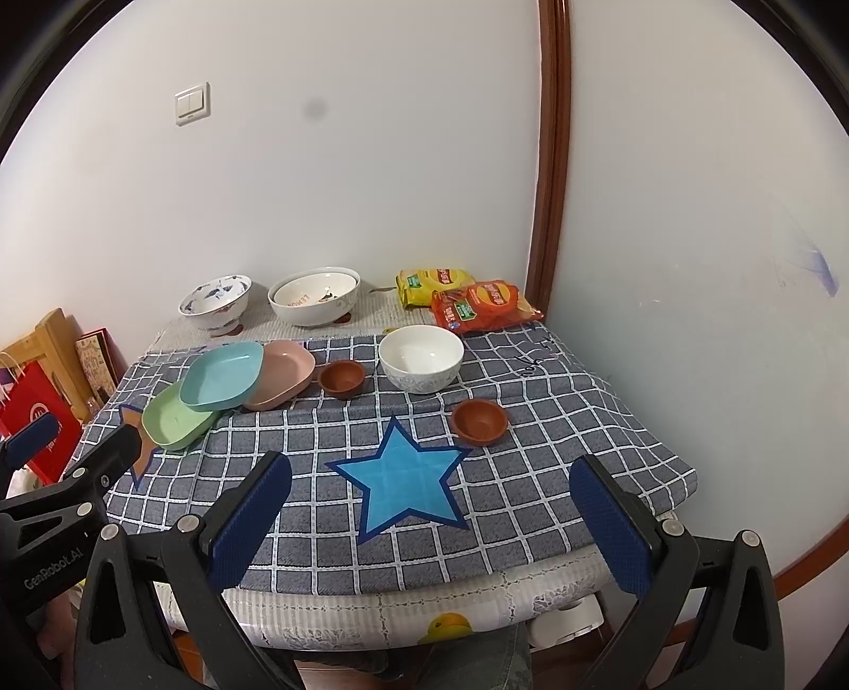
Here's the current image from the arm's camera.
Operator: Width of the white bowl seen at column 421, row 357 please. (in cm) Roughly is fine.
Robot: 12 cm
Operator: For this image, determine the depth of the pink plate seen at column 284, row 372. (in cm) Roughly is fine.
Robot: 50 cm
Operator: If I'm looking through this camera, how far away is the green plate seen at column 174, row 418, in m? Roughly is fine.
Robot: 0.41 m
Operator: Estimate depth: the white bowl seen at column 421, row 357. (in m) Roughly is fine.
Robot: 0.51 m
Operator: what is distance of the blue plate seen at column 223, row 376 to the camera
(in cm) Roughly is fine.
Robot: 45 cm
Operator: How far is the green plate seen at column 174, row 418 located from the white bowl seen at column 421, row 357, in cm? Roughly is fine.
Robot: 43 cm
